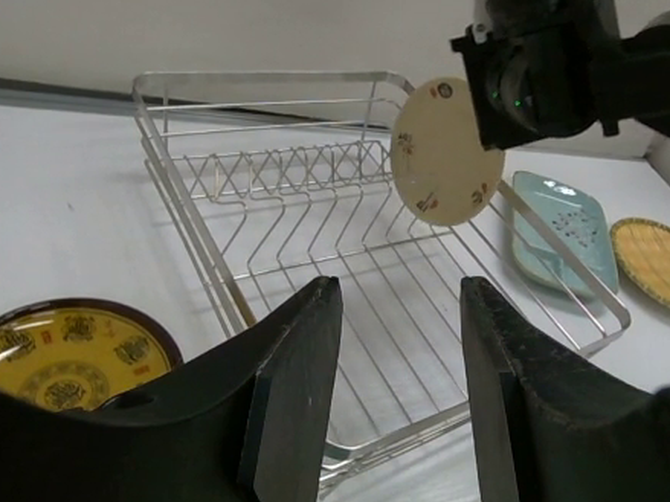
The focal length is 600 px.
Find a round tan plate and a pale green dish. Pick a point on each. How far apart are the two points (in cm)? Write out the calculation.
Round tan plate: at (444, 176), depth ≈ 55.4 cm
Pale green dish: at (574, 214), depth ≈ 79.4 cm
Offset in the image plane ≈ 18.5 cm
Depth offset = 79.4 − 55.4 = 24.0 cm
Total distance = √(offset in the image plane² + depth offset²) = √(18.5² + 24.0²) = 30.3 cm
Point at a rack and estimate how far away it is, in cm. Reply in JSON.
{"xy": [272, 179], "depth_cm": 66.4}
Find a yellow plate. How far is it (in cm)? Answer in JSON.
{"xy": [61, 354], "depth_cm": 42.6}
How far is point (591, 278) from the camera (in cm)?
58.3
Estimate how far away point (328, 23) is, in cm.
71.1
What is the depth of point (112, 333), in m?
0.450
